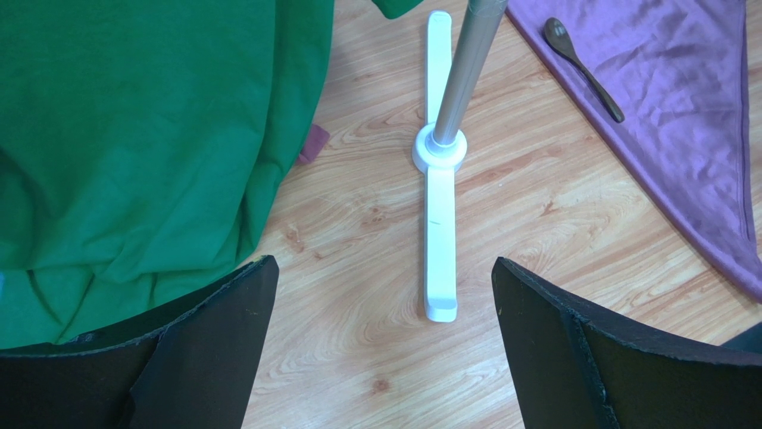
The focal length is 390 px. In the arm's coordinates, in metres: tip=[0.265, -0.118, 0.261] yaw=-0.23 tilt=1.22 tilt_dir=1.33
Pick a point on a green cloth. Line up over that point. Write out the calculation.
Green cloth: at (159, 91)
Where the gripper would land: (375, 322)
Error right in the picture ≈ -0.159 m
Error up in the picture ≈ 0.143 m
Picture right, in the arm's axes = (cos(yaw), sin(yaw)) = (cos(-0.23), sin(-0.23)) = (0.974, -0.228)
Picture up, in the arm's axes = (-sin(yaw), cos(yaw)) = (0.228, 0.974)
Move = error right * picture right + error up * picture up = -0.159 * (0.974, -0.228) + 0.143 * (0.228, 0.974) = (-0.122, 0.176) m
Target = tip + move = (0.265, -0.118) + (-0.122, 0.176) = (0.143, 0.058) m
Length of the move = sqrt((-0.122)^2 + 0.176^2) = 0.214 m
Lined up to begin with (within 0.02 m)? 0.214 >= 0.02, so no
